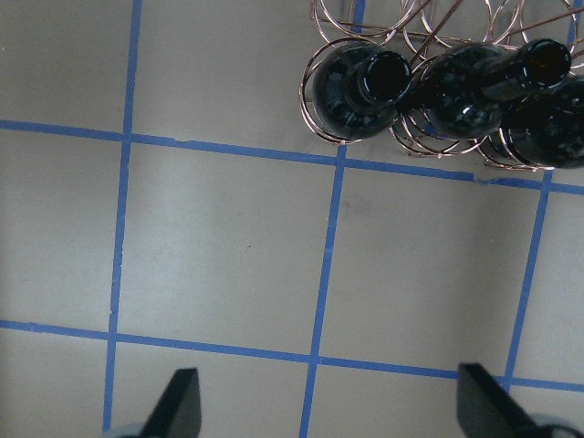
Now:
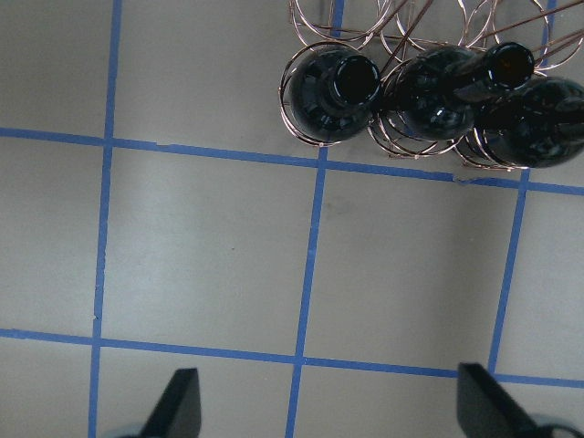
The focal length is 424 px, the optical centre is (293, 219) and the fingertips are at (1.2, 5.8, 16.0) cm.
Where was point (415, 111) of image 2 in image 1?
[441, 109]
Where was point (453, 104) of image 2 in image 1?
[481, 102]
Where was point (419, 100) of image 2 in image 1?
[445, 98]
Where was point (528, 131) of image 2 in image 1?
[557, 131]
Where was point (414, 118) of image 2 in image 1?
[440, 116]
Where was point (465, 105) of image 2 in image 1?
[493, 104]
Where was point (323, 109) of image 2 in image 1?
[348, 105]
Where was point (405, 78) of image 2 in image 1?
[430, 76]
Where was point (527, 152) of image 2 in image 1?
[556, 152]
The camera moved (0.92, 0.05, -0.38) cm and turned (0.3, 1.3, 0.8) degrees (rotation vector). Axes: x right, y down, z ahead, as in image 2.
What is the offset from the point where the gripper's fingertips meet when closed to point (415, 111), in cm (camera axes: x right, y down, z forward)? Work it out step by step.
Same point in image 1: (441, 109)
Lens distortion: small
With the camera's turn undone = (441, 109) rotated by (-0.3, -1.3, -0.8) degrees = (429, 110)
Parallax in x = 429 - 415 = 14 px
Pixels from centre = 429 - 293 = 136 px
Depth = (focal length · move right - pixels from centre · move ahead) / parallax = (424 · 0.92 - 136 · (-0.38)) / 14 = (390.08 - (-51.68)) / 14 = 441.76 / 14 = 31.6 cm
Right of the camera = (x - centre x) · depth / focal length = (415 - 293) · 31.6 / 424 = 9.1 cm
Down from the camera = (y - centre y) · depth / focal length = (111 - 219) · 31.6 / 424 = -8.0 cm
From the fingertips = (right, down, depth) - fingertips = (9.1, -8.0, 31.6) - (1.2, 5.8, 16.0) = (7.9, -13.8, 15.6) cm
Would the fingertips close on that exact spot? no
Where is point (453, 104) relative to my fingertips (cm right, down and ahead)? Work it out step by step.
Same point in image 1: (481, 102)
Lens distortion: small
With the camera's turn undone = (481, 102) rotated by (-0.3, -1.3, -0.8) degrees = (468, 103)
Parallax in x = 468 - 453 = 15 px
Pixels from centre = 468 - 293 = 175 px
Depth = (focal length · move right - pixels from centre · move ahead) / parallax = (424 · 0.92 - 175 · (-0.38)) / 15 = (390.08 - (-66.5)) / 15 = 456.58 / 15 = 30.4 cm
Right of the camera = (x - centre x) · depth / focal length = (453 - 293) · 30.4 / 424 = 11.5 cm
Down from the camera = (y - centre y) · depth / focal length = (104 - 219) · 30.4 / 424 = -8.2 cm
From the fingertips = (right, down, depth) - fingertips = (11.5, -8.2, 30.4) - (1.2, 5.8, 16.0) = (10.3, -14.0, 14.4) cm
Would the fingertips close on that exact spot? no
